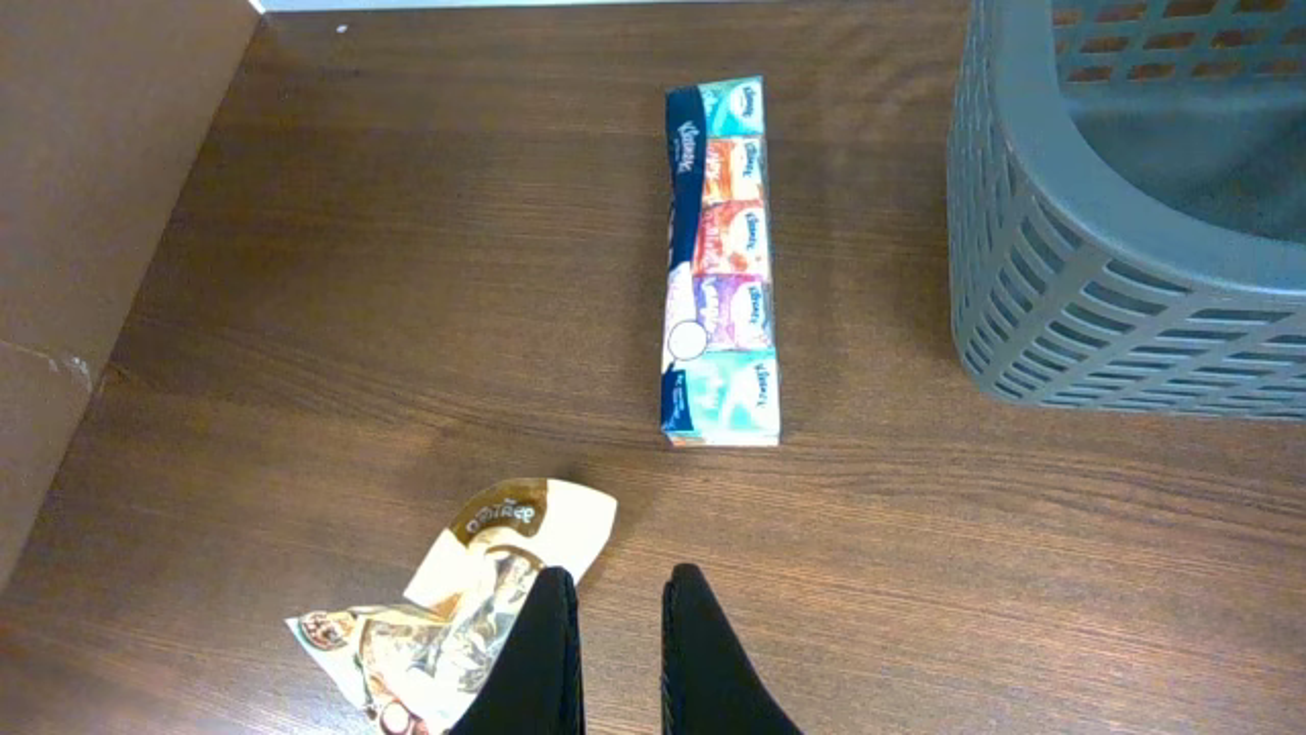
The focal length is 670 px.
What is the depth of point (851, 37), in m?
0.556
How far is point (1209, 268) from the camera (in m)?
0.168
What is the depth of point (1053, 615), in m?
0.391
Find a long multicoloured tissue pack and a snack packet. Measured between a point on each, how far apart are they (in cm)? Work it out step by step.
Long multicoloured tissue pack: at (719, 337), depth ≈ 42.5 cm
Snack packet: at (405, 654), depth ≈ 40.8 cm
Gap in the image plane ≈ 27.8 cm
Depth gap = 42.5 - 40.8 = 1.7 cm
Distance = sqrt(gap in the image plane^2 + depth gap^2) = sqrt(27.8^2 + 1.7^2) = 27.9 cm
